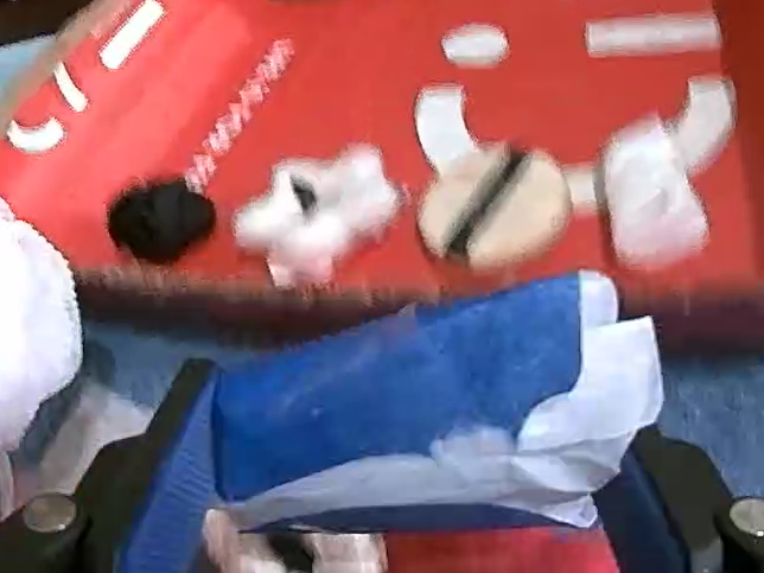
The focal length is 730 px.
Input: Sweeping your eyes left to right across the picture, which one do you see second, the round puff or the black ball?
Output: the round puff
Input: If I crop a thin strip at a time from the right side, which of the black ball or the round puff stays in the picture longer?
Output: the black ball
